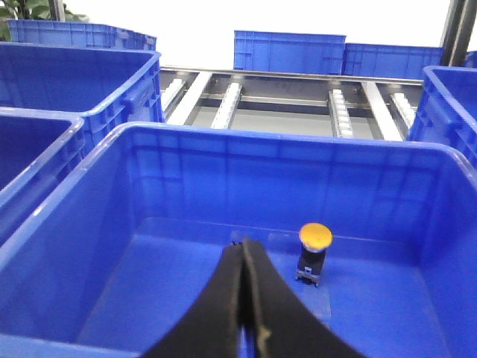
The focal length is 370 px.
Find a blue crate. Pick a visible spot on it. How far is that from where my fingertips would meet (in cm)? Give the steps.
Where the fingertips would meet: pixel (245, 271), depth: about 11.7 cm
Blue crate: pixel (261, 51), depth: about 146.9 cm
Ahead = object depth - fingertip depth = 146.9 - 11.7 = 135.2 cm
Right of the fingertips: about 9.7 cm
Down from the fingertips: about -50.5 cm
Distance = sqrt(ahead^2 + right^2 + down^2) = sqrt(135.2^2 + 9.7^2 + (-50.5)^2) = 144.6 cm
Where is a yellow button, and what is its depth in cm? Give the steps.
Location: (315, 235)
Edges: (299, 236), (332, 236)
Size in the image = 332 - 299 = 33 px
Real size: about 3.8 cm
Distance from the camera = focal length * real size / size in the image = 370 * 3.8 / 33 = 42.6 cm
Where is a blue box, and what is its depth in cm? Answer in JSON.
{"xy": [367, 60], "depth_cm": 173.5}
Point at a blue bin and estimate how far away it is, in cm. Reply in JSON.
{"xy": [109, 77], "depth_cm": 81.0}
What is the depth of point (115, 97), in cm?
57.6
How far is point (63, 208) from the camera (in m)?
0.359
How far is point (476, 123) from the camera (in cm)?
50.9
